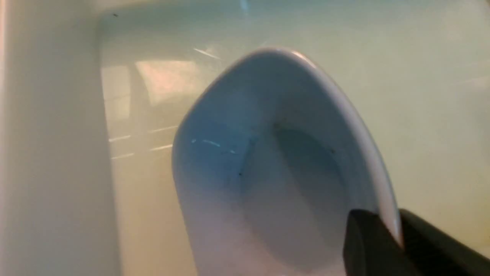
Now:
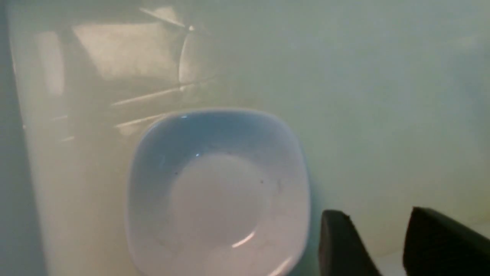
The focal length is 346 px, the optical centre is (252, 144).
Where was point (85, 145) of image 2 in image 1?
[144, 158]
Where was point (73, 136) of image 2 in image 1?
[135, 150]
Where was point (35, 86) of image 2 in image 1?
[105, 109]
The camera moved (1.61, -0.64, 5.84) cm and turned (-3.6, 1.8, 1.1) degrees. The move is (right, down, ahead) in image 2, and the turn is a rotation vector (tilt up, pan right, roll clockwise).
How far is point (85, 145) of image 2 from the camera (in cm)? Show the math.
In image 1: (144, 158)
Lens distortion: small
With the camera's turn undone = (144, 158) rotated by (3.6, -1.8, -1.1) degrees = (132, 138)
Disparity in x = 132 - 85 = 47 px
Pixels from centre = 132 - 252 = -120 px
Depth = (focal length · move right - pixels from centre · move ahead) / disparity = (346 · 1.61 - (-120) · 5.84) / 47 = (557.06 - (-700.8)) / 47 = 1257.86 / 47 = 26.8 cm
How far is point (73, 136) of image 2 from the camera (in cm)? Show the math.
In image 1: (135, 150)
Lens distortion: small
With the camera's turn undone = (135, 150) rotated by (3.6, -1.8, -1.1) degrees = (123, 131)
Disparity in x = 123 - 73 = 50 px
Pixels from centre = 123 - 252 = -129 px
Depth = (focal length · move right - pixels from centre · move ahead) / disparity = (346 · 1.61 - (-129) · 5.84) / 50 = (557.06 - (-753.36)) / 50 = 1310.42 / 50 = 26.2 cm
